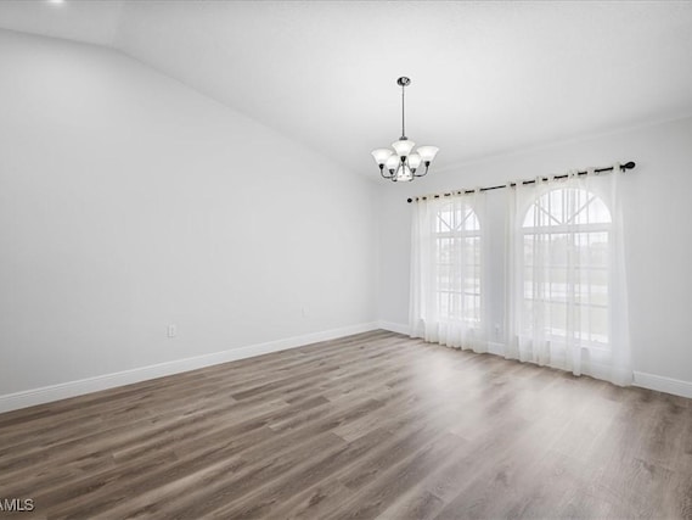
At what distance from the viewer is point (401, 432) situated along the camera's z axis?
2.53 m

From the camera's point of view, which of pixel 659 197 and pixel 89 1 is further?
pixel 659 197

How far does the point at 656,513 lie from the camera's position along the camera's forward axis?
1.76m

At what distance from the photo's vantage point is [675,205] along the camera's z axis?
3.30m

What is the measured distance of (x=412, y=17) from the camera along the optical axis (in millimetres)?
2594

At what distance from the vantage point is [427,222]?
17.5 feet

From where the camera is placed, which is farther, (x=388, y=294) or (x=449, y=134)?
(x=388, y=294)

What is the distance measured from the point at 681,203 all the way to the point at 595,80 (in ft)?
4.96

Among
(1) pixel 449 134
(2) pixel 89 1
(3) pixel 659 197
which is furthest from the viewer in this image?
(1) pixel 449 134

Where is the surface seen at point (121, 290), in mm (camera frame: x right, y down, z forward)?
(-2384, 322, 3419)

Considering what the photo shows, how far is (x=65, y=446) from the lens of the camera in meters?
2.31

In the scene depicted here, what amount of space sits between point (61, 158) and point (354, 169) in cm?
395

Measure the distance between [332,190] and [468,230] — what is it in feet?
7.34

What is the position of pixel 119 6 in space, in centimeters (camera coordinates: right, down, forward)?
(-202, -225, 288)

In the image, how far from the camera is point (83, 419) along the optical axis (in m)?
2.70

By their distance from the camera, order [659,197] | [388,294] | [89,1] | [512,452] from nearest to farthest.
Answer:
1. [512,452]
2. [89,1]
3. [659,197]
4. [388,294]

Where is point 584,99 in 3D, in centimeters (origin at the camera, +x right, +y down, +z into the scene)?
(230, -155, 323)

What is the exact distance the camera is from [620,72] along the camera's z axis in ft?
9.35

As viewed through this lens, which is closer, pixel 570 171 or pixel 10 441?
pixel 10 441

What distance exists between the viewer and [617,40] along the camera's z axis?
8.33 ft

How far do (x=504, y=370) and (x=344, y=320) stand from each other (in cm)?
258

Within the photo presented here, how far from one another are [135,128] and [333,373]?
3.50 metres

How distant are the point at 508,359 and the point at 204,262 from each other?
408 centimetres
